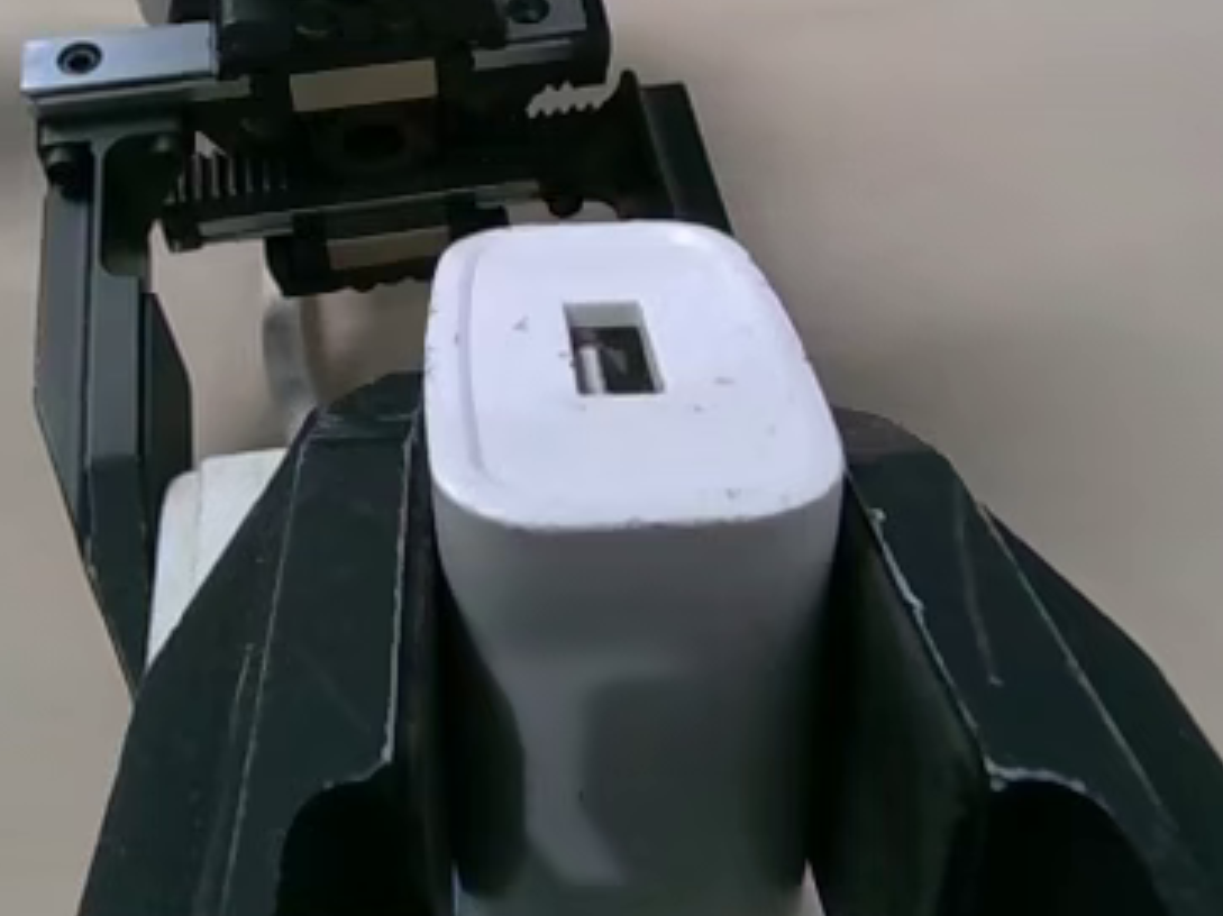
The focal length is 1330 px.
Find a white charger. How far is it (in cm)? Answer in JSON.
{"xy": [624, 564], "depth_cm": 6.6}
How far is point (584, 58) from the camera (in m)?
0.170
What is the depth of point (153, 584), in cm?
14.1
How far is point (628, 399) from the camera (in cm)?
7.4
